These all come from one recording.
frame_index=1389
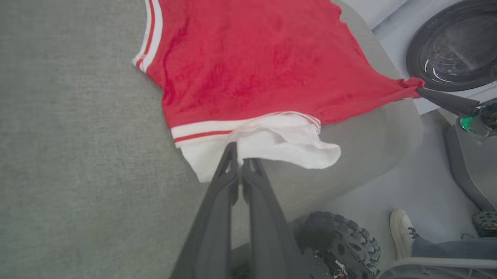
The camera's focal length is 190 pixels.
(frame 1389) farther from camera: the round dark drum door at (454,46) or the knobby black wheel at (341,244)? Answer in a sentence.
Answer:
My answer is the round dark drum door.
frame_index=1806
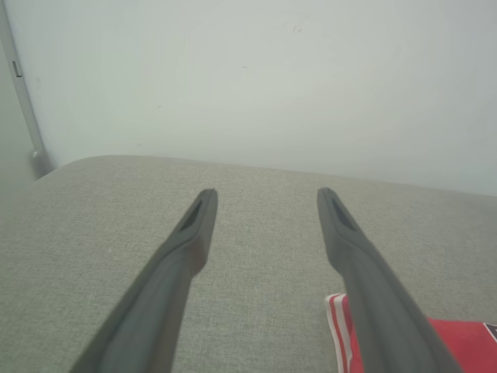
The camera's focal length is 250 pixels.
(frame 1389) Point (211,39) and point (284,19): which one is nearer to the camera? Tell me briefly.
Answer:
Going with point (211,39).
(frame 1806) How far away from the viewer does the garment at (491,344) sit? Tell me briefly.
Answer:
Somewhere near 0.187 m.
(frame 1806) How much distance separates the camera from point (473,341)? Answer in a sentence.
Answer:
I'd say 0.188 m.
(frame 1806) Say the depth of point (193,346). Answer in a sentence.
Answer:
It's roughly 0.203 m from the lens.
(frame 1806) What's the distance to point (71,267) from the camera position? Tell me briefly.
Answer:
Around 0.262 m.
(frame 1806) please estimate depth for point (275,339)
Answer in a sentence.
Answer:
That's 0.207 m.
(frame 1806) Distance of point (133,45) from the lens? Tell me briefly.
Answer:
Estimated at 0.588 m.
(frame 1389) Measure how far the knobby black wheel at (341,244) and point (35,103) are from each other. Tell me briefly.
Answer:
Roughly 0.625 m in a straight line.
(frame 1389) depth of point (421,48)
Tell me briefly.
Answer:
About 0.956 m from the camera.
